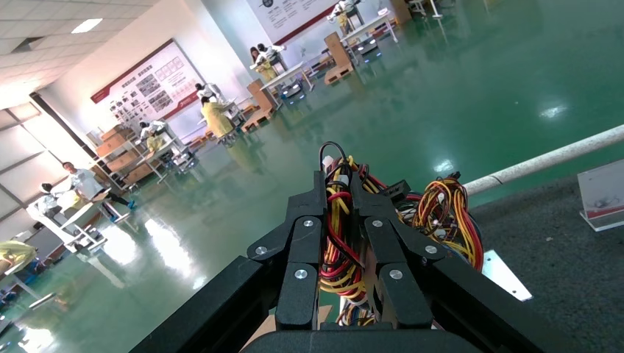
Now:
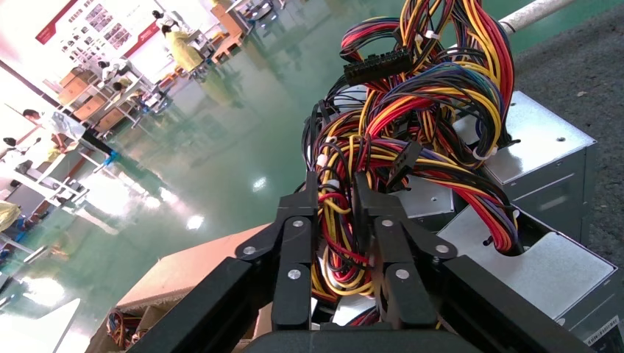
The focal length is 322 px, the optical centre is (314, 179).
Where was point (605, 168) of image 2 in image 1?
[562, 303]
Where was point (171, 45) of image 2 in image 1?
[206, 114]
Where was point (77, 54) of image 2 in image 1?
[122, 113]
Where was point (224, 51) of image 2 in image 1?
[254, 122]
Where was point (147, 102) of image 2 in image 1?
[176, 161]
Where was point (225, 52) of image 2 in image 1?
[254, 123]
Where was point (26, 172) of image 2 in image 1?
[53, 217]
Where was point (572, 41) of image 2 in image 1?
[545, 194]
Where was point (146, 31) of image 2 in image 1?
[186, 99]
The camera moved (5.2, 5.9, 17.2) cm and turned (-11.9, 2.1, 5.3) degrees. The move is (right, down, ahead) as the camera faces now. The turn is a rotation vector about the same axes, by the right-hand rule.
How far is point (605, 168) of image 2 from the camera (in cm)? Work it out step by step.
In image 1: (562, 303)
Lens distortion: small
Without the rotation = (562, 303) rotated by (11.9, -2.1, -5.3) degrees = (539, 208)
Parallax in x = 539 - 605 = -66 px
Pixels from centre = 539 - 314 = 225 px
Depth = (focal length * move right - pixels from centre * move ahead) / parallax = (322 * 5.2 - 225 * 17.2) / (-66) = (1674.4 - 3870) / (-66) = -2195.6 / (-66) = 33.3 cm
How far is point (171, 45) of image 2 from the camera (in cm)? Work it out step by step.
In image 1: (206, 114)
Lens distortion: small
Without the rotation = (206, 114) rotated by (11.9, -2.1, -5.3) degrees = (176, 51)
Parallax in y = 51 - 45 = 6 px, too small to triangulate
Depth ≈ 704.0 cm
